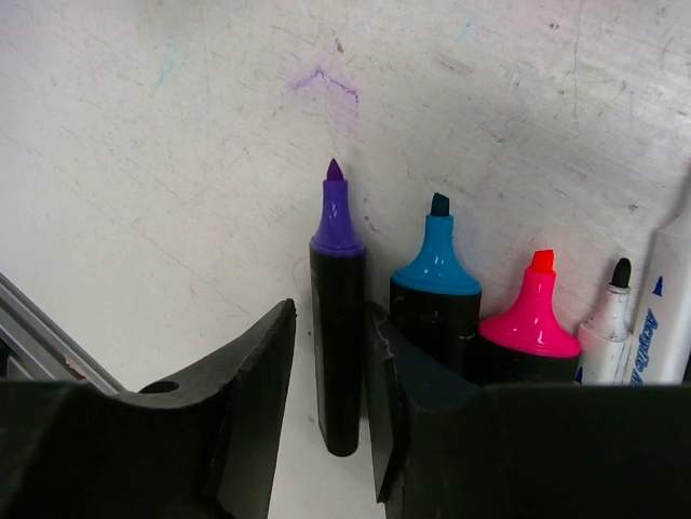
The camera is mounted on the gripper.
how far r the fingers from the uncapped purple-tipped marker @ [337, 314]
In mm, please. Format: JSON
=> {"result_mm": 16}
